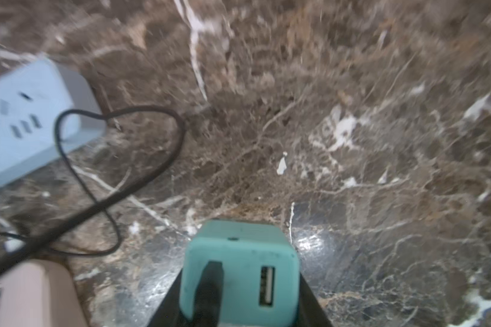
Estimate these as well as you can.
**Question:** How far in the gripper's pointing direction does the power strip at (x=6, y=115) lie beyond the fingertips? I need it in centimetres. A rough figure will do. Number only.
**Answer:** 5

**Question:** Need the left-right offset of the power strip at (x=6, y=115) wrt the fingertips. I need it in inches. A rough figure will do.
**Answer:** left: 5

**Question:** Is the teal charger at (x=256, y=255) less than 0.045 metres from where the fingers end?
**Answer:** Yes

